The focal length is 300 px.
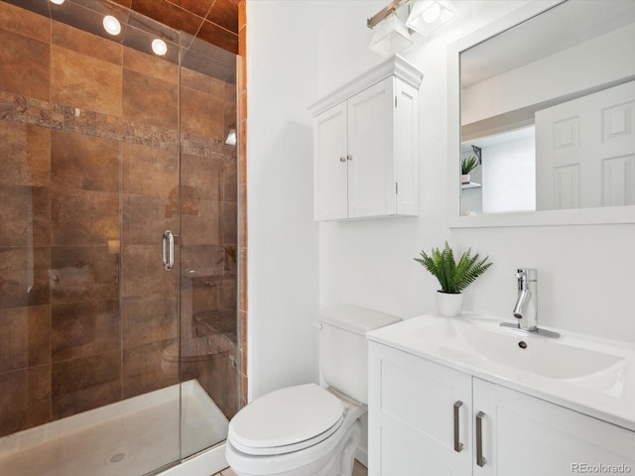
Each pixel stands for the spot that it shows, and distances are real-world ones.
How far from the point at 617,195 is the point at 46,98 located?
258cm

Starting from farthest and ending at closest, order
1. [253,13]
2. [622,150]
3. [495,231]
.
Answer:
[253,13], [495,231], [622,150]

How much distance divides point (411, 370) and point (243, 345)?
3.46 ft

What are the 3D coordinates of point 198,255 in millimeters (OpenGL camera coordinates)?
(-700, -103, -1749)

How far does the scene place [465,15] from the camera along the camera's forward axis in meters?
1.17

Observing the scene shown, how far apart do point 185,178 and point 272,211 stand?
0.57 m

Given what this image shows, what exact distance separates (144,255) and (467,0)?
7.10 feet

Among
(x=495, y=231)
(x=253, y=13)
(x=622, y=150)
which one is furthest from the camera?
(x=253, y=13)

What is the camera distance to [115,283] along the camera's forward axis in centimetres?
188

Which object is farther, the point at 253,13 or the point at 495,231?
the point at 253,13

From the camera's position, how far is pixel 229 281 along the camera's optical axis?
1.70 m

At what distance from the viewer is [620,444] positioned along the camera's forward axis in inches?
19.9

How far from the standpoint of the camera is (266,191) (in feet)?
5.39

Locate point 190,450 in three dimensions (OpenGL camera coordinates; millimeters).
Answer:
(-656, -1096, -1525)

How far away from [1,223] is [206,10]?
1598 millimetres

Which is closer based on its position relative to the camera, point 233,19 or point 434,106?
point 434,106

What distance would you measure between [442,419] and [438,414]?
0.01 m

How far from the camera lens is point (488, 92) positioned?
1.13 meters

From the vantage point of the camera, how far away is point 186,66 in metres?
1.77

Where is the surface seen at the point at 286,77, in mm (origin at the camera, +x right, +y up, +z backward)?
(-183, 936, -1730)

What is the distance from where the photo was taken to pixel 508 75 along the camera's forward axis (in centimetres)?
108

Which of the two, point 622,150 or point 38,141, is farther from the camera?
point 38,141

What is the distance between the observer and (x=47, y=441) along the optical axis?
5.23 feet
